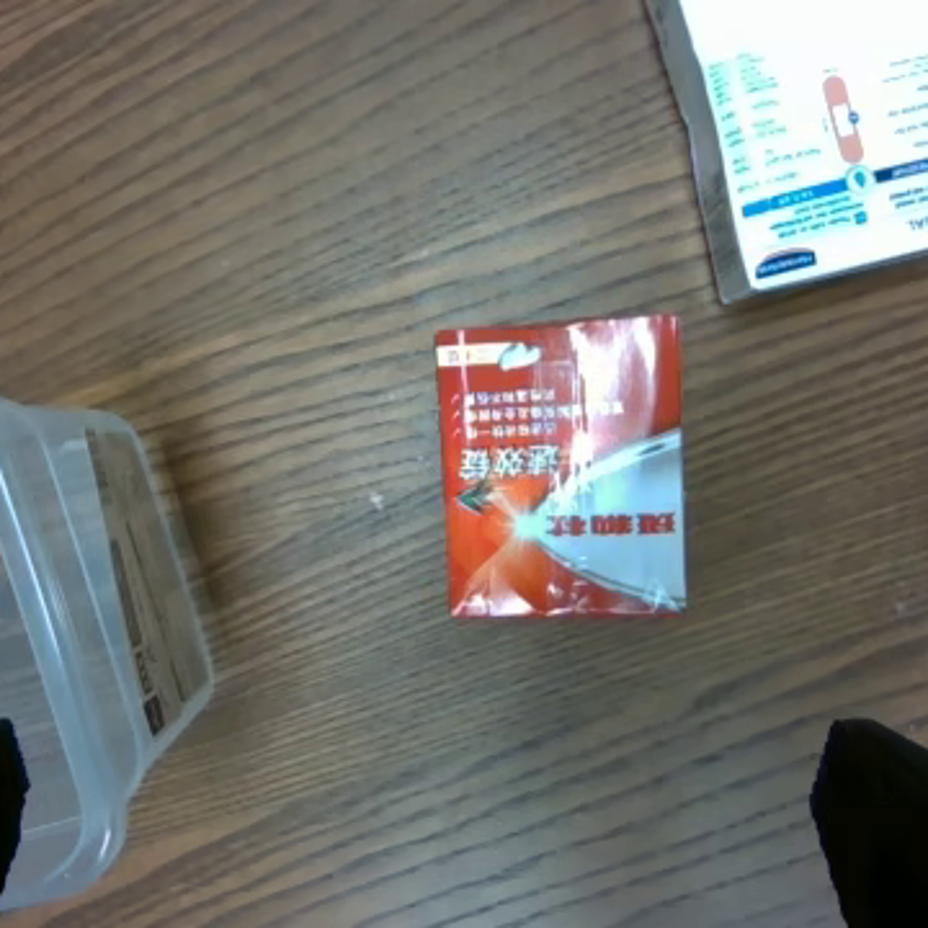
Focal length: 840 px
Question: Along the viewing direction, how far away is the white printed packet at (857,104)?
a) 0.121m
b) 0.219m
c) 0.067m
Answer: b) 0.219m

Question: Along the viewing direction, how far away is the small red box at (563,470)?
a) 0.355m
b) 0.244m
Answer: b) 0.244m

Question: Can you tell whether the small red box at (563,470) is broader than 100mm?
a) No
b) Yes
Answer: a) No

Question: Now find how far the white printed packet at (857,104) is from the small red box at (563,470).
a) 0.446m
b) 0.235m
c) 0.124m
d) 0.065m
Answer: c) 0.124m

